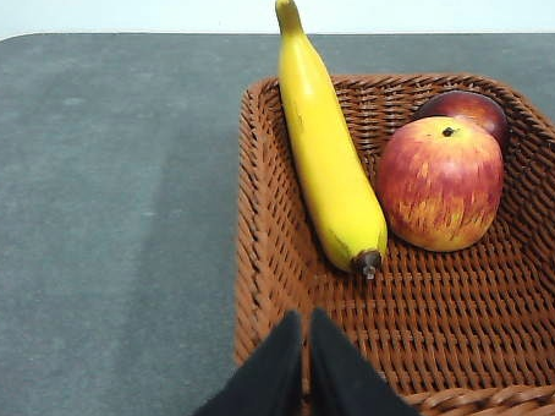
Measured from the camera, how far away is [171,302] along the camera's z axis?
303mm

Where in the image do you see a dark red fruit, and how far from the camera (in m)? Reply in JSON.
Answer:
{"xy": [468, 110], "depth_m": 0.345}

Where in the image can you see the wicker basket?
(456, 389)

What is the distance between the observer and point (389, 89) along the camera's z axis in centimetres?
42.0

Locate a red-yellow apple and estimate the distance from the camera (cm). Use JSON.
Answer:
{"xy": [440, 184], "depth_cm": 28.5}

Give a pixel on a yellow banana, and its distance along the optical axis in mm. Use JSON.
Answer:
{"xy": [328, 149], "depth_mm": 330}

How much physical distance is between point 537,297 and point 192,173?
0.250 m

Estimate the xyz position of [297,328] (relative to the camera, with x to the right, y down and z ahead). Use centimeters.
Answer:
(0.4, 2.4, 11.1)

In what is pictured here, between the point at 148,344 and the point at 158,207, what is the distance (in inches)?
4.85

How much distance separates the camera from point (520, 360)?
10.04 inches

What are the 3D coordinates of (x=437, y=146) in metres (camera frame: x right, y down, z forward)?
(0.085, -0.033, 0.292)

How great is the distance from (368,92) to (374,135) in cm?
3.3

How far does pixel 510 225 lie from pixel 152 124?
0.309 metres

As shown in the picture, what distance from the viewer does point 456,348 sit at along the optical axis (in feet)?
0.860

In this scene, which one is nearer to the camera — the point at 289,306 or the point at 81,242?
the point at 289,306

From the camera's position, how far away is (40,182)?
407mm

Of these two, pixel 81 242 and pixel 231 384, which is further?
pixel 81 242

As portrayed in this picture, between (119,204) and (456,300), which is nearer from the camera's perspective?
(456,300)

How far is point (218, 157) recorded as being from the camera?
442mm

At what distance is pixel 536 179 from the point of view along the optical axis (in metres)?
0.327

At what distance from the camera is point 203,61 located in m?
0.634
